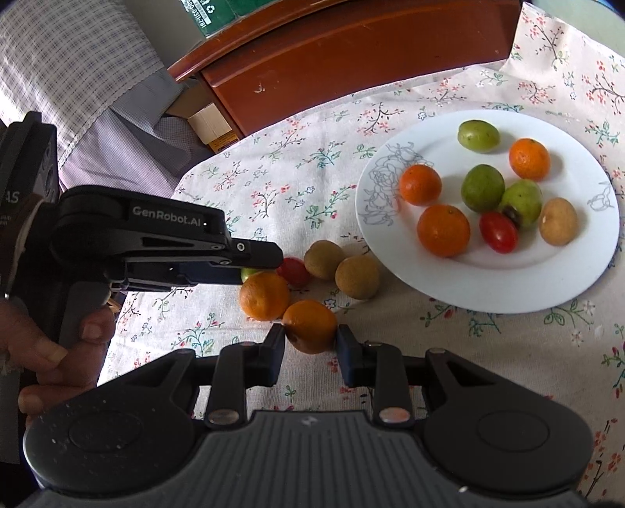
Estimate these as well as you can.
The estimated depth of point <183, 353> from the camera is 0.09 m.
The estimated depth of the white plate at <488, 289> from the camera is 0.14 m.
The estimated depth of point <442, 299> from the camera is 0.14 m.
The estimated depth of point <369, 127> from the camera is 0.29 m.
